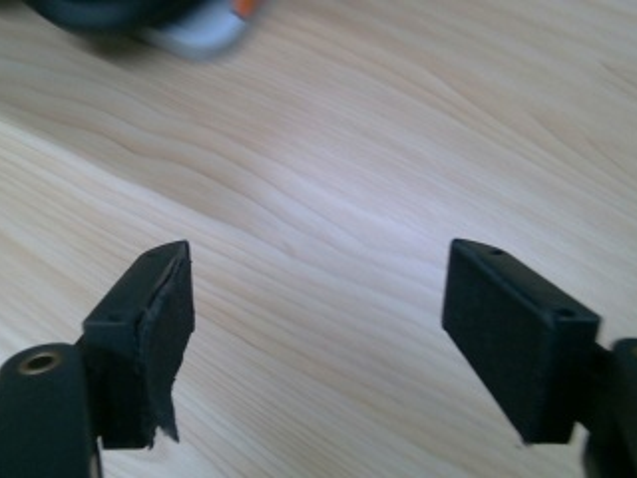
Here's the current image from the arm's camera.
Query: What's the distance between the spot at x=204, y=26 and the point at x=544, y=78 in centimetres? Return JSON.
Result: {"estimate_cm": 19.3}
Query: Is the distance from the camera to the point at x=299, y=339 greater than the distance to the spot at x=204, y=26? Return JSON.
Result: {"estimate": false}
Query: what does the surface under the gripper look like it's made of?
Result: It looks like wood or a wood-grain laminate.
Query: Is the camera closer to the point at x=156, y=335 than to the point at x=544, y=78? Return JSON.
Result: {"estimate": true}
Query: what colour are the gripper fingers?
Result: black
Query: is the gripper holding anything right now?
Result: no, it's empty
